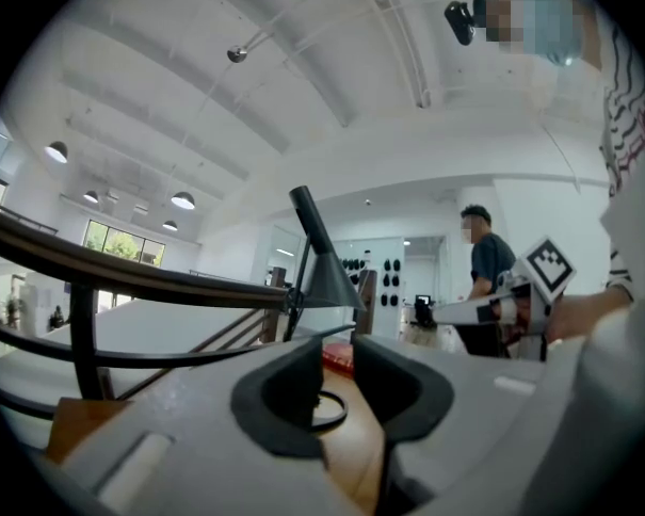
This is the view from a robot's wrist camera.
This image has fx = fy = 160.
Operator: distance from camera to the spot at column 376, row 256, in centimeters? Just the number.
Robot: 358.8
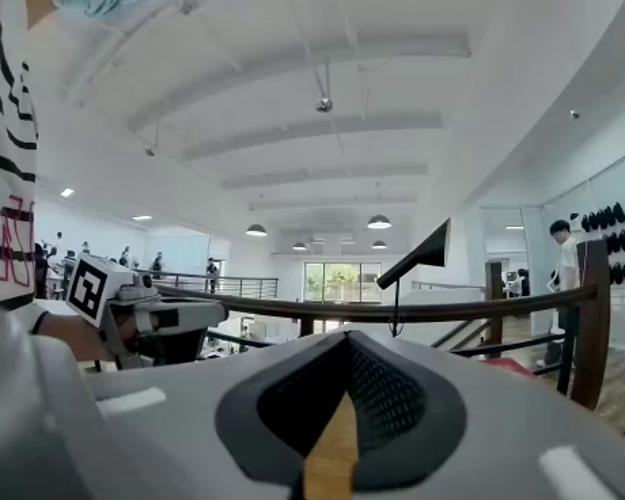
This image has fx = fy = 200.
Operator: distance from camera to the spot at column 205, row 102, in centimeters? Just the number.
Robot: 276.9
